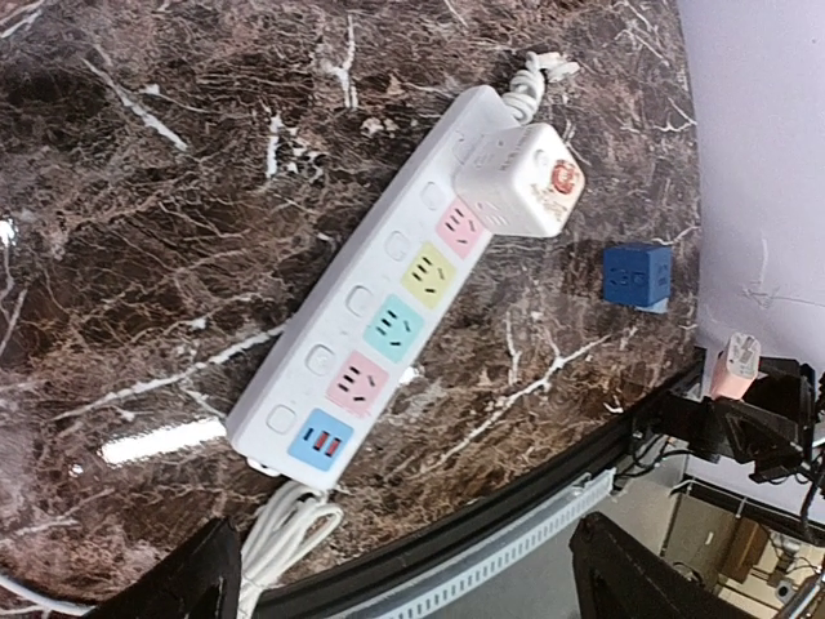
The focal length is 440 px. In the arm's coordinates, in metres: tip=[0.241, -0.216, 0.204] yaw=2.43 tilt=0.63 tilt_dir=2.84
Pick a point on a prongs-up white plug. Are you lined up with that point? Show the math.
Prongs-up white plug: at (737, 364)
Where the gripper would land if lowered straight down: (229, 355)
Gap right in the picture ≈ 0.299 m
Gap up in the picture ≈ -0.021 m
Picture right, in the arm's axes = (cos(yaw), sin(yaw)) = (cos(2.43), sin(2.43)) = (-0.757, 0.653)
Picture up, in the arm's axes = (-sin(yaw), cos(yaw)) = (-0.653, -0.757)
Move = gap right * picture right + gap up * picture up = 0.299 * (-0.757, 0.653) + (-0.021) * (-0.653, -0.757) = (-0.213, 0.211) m
New position = tip + move = (0.241, -0.216) + (-0.213, 0.211) = (0.028, -0.005) m
Distance to move = sqrt((-0.213)^2 + 0.211^2) = 0.300 m
Lined up (within 0.02 m)? 0.300 >= 0.02, so no
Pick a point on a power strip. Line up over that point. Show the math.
Power strip: at (328, 379)
Where the gripper would land if lowered straight down: (229, 355)
Gap right in the picture ≈ 0.051 m
Gap up in the picture ≈ -0.015 m
Picture right, in the arm's axes = (cos(yaw), sin(yaw)) = (cos(2.43), sin(2.43)) = (-0.757, 0.653)
Picture up, in the arm's axes = (-sin(yaw), cos(yaw)) = (-0.653, -0.757)
Move = gap right * picture right + gap up * picture up = 0.051 * (-0.757, 0.653) + (-0.015) * (-0.653, -0.757) = (-0.029, 0.045) m
New position = tip + move = (0.241, -0.216) + (-0.029, 0.045) = (0.212, -0.171) m
Distance to move = sqrt((-0.029)^2 + 0.045^2) = 0.054 m
Lined up already (within 0.02 m)? 0.054 >= 0.02, so no
